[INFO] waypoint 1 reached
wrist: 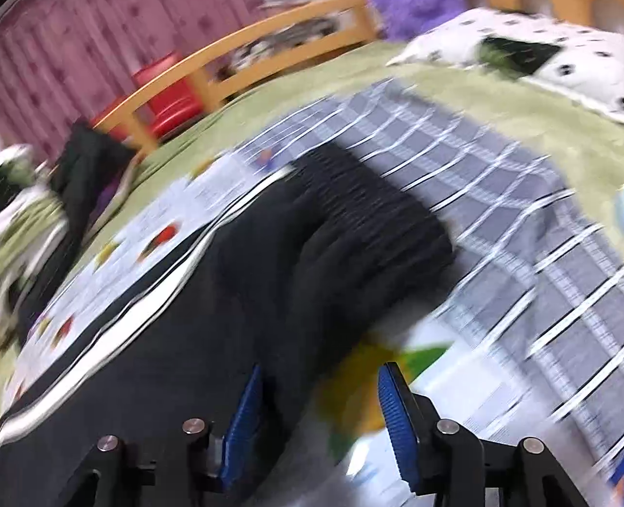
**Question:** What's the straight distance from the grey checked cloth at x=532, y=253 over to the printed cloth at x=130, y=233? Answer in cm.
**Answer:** 55.8 cm

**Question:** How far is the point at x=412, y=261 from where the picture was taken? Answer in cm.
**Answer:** 14.5 cm

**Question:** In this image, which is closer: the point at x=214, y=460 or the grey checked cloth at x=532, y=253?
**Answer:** The point at x=214, y=460

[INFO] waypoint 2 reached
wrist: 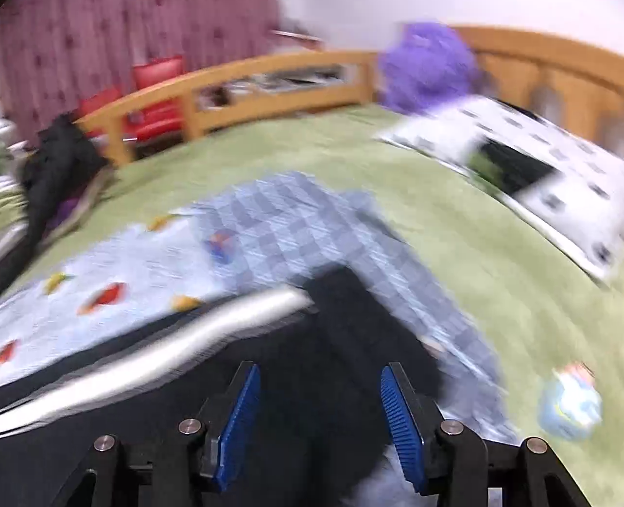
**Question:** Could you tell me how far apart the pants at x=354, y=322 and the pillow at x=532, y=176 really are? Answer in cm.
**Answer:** 45.0 cm

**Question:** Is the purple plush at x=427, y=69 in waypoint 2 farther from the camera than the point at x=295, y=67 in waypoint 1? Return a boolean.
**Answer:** False

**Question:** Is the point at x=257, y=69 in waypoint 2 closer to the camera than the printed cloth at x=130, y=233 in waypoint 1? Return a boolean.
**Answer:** False

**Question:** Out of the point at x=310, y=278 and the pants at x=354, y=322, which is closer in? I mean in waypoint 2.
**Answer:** The pants at x=354, y=322

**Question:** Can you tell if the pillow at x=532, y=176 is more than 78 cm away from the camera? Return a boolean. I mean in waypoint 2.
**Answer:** False

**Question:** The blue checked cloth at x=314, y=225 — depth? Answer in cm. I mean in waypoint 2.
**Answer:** 36.7 cm

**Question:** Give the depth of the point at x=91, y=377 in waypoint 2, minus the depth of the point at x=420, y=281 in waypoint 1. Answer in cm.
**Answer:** 8.1 cm

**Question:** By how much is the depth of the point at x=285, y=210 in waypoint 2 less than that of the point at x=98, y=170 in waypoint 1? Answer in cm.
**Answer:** 19.1 cm

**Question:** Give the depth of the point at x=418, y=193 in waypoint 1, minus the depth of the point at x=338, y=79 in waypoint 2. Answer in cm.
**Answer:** -152.9 cm

